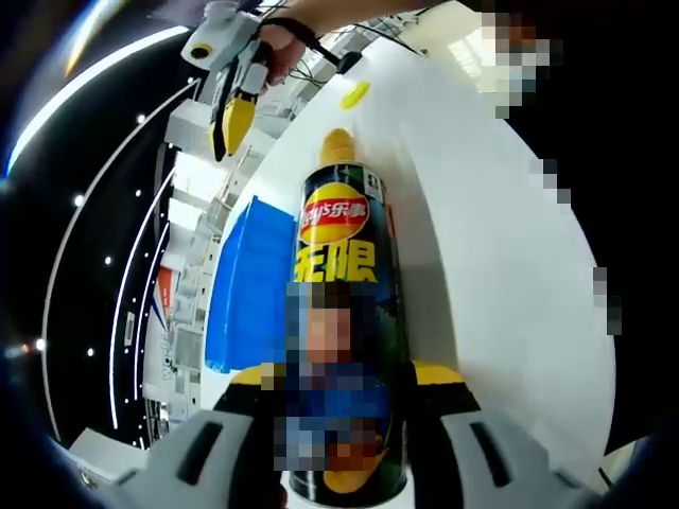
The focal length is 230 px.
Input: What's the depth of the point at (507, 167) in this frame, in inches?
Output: About 4.2 inches from the camera.
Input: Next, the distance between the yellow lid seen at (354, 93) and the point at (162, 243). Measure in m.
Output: Roughly 6.900 metres in a straight line.
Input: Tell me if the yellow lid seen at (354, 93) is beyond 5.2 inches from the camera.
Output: yes
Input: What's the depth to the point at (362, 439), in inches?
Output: It's 2.7 inches away.
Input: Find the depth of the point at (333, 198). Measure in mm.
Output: 131 millimetres.
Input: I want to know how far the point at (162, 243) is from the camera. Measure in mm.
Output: Maybe 4744 millimetres.
